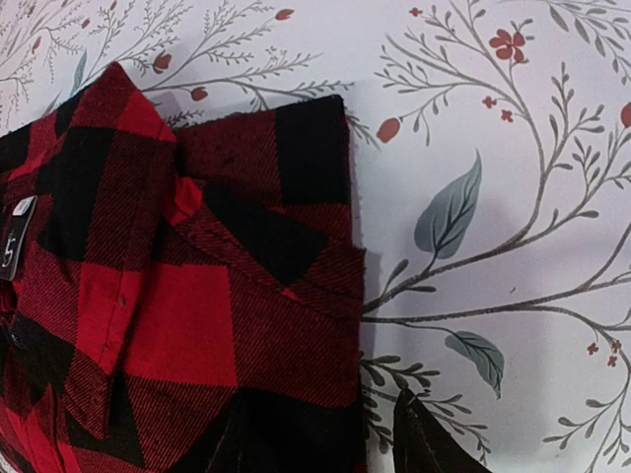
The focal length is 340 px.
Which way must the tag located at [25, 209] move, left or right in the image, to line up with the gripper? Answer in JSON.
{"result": "right"}
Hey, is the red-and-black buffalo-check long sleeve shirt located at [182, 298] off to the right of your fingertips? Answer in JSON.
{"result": false}
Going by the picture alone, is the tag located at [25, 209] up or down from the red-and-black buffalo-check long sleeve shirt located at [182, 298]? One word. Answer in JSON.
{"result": "up"}
